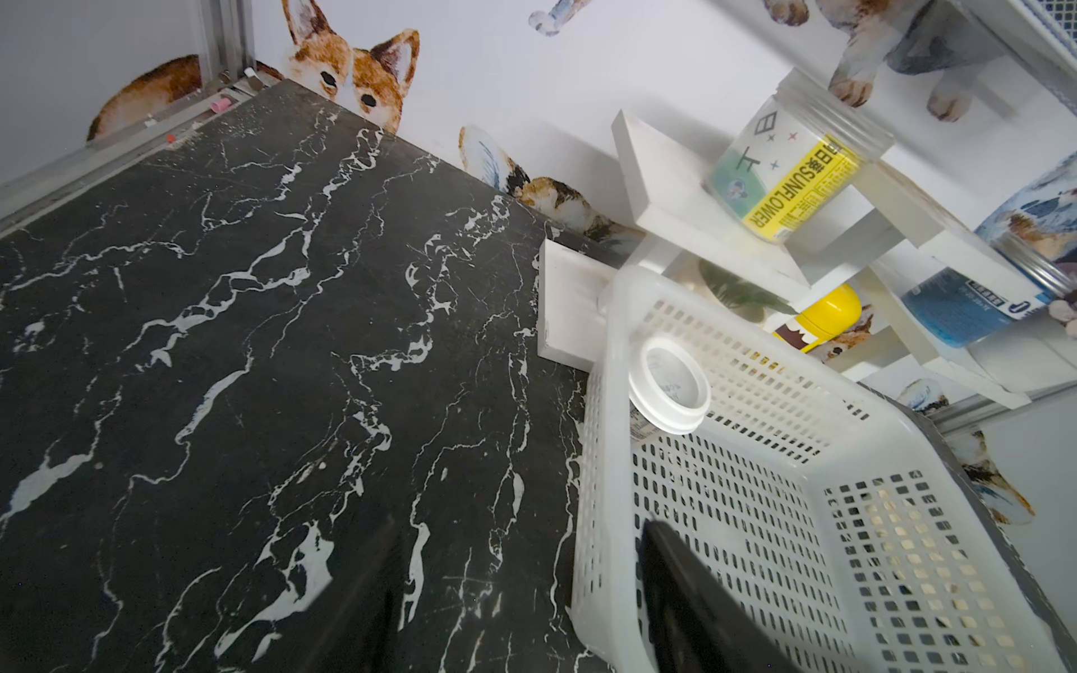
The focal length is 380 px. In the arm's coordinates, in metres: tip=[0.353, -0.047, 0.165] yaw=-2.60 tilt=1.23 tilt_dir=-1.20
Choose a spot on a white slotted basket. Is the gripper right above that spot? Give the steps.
White slotted basket: pixel (601, 494)
Going straight down, the gripper lands at: (402, 615)
Offset right in the picture ≈ 0.068 m
Offset up in the picture ≈ 0.038 m
Picture right, in the arm's axes = (cos(yaw), sin(yaw)) = (cos(-2.60), sin(-2.60)) = (-0.857, -0.516)
Picture up, in the arm's axes = (-sin(yaw), cos(yaw)) = (0.516, -0.857)
Move = offset right × picture right + offset up × picture up = 0.068 × (-0.857, -0.516) + 0.038 × (0.516, -0.857) = (-0.039, -0.068) m
Target = tip + move = (0.353, -0.047) + (-0.039, -0.068) = (0.314, -0.115) m
Length of the move = √((-0.039)² + (-0.068)²) = 0.078 m
Lined up (within 0.02 m)? 0.078 ≥ 0.02, so no
